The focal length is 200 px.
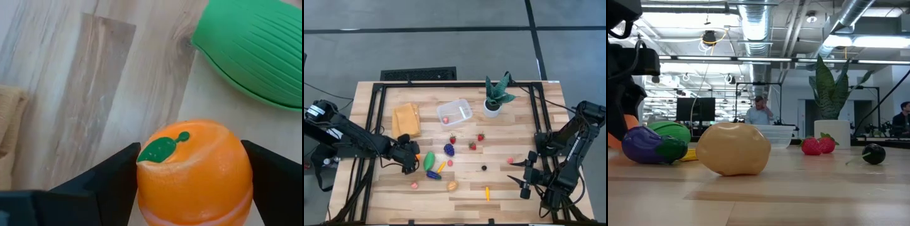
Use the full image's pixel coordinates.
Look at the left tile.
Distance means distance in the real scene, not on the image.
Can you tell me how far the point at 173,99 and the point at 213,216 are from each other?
0.252 feet

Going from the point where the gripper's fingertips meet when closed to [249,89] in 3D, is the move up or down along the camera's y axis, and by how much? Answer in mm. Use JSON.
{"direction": "up", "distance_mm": 33}

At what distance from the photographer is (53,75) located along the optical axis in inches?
5.68

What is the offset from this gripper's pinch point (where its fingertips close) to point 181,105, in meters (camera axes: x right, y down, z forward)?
(-0.001, -0.025, 0.023)

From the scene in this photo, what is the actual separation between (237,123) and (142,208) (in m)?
0.078

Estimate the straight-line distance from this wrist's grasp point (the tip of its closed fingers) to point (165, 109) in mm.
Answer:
35

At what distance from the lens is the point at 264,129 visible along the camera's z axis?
4.84 inches

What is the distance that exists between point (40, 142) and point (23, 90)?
0.036 meters

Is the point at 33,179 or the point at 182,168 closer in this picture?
the point at 182,168

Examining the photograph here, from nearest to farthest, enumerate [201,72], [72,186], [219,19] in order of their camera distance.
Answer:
[72,186]
[219,19]
[201,72]

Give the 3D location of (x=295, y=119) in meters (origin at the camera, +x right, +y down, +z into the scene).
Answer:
(0.093, 0.004, 0.121)

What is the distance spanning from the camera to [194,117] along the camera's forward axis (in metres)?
0.129

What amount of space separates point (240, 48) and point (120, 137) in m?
0.087

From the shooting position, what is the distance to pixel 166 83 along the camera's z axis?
0.134 meters

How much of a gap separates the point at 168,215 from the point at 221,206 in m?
0.020

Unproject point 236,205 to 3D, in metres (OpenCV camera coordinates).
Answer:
(0.032, 0.035, 0.074)

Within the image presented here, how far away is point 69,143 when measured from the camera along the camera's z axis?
13.7 cm

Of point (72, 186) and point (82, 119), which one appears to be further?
point (82, 119)

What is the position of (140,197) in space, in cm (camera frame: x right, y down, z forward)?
(-0.4, 3.6, 8.6)

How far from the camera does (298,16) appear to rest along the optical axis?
3.48 inches

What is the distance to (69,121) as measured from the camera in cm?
13.9

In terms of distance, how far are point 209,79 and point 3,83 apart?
139 mm

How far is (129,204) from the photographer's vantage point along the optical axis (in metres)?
0.088

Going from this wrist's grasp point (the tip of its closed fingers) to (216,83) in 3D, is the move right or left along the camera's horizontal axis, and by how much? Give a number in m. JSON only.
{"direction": "right", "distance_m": 0.022}

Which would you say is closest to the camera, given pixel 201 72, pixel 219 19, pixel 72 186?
pixel 72 186

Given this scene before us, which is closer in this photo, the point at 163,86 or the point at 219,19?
the point at 219,19

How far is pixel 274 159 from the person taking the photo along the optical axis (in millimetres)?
76
